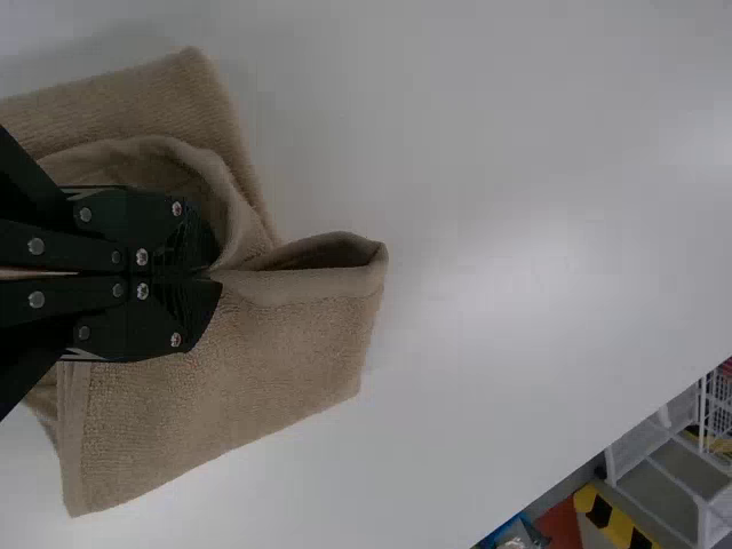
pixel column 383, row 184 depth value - 316 millimetres
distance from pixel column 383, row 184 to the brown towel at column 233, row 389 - 166 millimetres
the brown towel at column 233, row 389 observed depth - 259 millimetres
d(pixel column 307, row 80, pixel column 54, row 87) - 132 millimetres
